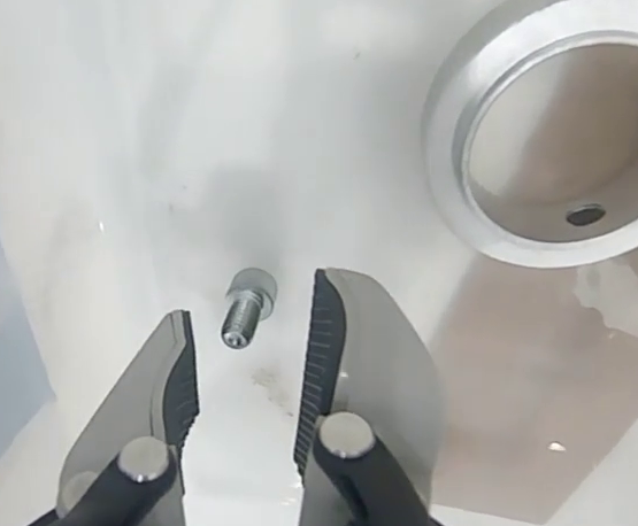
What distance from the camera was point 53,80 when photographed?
0.11 metres

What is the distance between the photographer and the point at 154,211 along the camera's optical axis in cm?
13.1

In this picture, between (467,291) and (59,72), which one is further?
(467,291)

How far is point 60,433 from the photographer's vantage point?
186mm

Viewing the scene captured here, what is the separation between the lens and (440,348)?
155 millimetres

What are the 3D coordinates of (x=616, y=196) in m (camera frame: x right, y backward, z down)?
(0.059, -0.121, -0.013)

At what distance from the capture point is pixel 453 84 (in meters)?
0.11

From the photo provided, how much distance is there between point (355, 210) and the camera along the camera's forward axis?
130 mm

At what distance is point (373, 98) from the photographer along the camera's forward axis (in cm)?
11.5

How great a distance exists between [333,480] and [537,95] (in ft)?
0.26

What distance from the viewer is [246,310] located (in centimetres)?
13.6

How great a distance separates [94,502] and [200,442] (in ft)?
0.38

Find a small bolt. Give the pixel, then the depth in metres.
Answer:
(241, 307), 0.136 metres

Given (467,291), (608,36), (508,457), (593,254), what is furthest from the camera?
(508,457)

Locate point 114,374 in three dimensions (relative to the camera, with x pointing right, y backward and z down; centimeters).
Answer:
(-6.2, -16.6, 3.5)

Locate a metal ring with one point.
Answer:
(583, 126)

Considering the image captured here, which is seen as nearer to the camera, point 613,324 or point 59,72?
point 59,72

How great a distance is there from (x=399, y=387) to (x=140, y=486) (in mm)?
48

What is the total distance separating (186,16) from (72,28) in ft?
0.08
